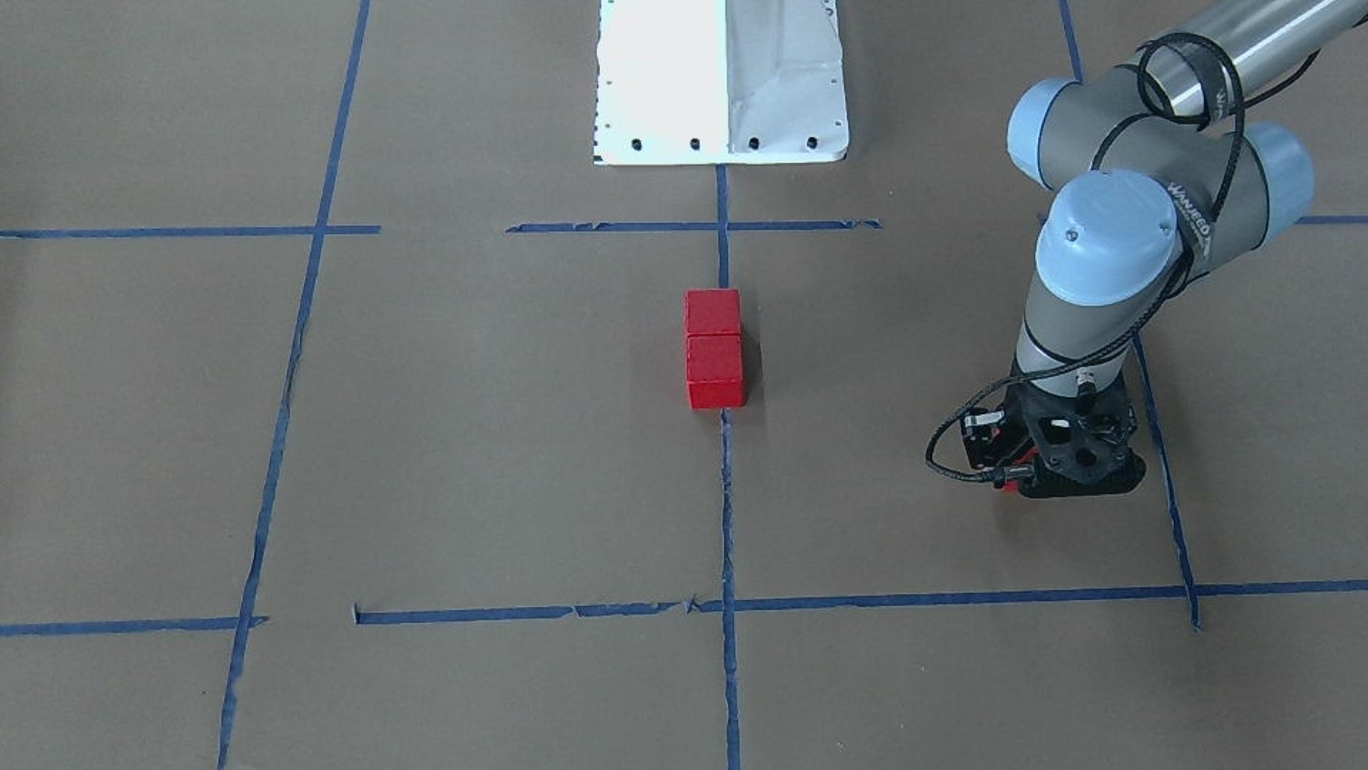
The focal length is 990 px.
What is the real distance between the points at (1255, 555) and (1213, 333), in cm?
23.1
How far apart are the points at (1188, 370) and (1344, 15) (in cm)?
32.5
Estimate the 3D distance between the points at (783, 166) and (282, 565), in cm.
61.1
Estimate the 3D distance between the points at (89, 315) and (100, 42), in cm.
36.2
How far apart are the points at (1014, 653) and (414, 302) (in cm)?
64.6
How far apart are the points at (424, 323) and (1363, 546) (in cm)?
88.4
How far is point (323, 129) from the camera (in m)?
1.02
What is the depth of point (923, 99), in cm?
107.6
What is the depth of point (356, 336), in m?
0.93
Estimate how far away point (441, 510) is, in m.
0.86
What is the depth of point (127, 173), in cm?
98.6
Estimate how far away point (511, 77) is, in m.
1.06
